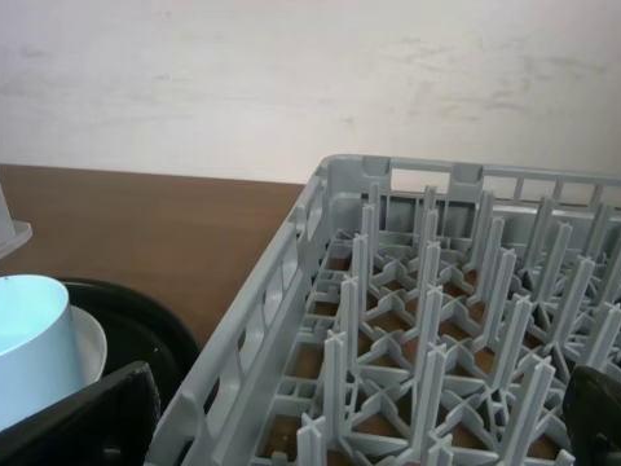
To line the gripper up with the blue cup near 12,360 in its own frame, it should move 6.8 inches left and 2.9 inches down.
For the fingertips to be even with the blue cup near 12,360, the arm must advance 3.6 inches.
